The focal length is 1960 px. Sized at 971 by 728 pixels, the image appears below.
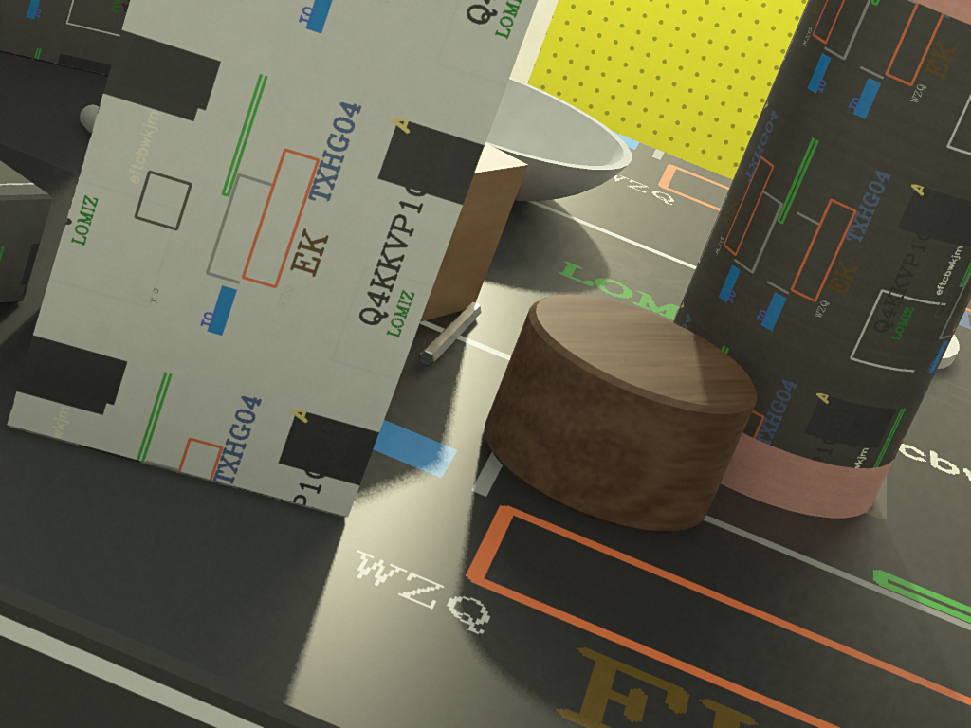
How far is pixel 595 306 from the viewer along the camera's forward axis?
18.97 inches

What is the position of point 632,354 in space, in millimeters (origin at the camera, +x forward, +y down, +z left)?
(459, -2, -34)

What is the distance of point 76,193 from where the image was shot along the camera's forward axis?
375 mm

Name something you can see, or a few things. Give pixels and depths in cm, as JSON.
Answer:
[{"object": "cylinder", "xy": [618, 413], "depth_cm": 44.2}]

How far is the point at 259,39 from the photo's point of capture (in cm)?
36.7

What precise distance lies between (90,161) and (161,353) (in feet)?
0.136

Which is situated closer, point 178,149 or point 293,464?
point 178,149

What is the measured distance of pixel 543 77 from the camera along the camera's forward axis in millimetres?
2723

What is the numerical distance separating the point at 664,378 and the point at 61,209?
170mm

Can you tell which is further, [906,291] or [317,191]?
[906,291]

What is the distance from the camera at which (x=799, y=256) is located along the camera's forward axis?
1.573 feet

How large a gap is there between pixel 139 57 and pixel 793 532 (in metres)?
0.211

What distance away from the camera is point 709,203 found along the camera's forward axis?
29.89 inches

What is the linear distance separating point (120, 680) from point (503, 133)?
402mm

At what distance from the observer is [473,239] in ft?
1.751

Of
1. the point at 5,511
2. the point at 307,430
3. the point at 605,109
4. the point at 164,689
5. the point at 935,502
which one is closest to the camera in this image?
the point at 164,689

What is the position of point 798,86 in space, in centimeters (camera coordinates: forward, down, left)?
(48.0, -6.8, -7.7)

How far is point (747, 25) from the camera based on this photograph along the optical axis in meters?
2.649
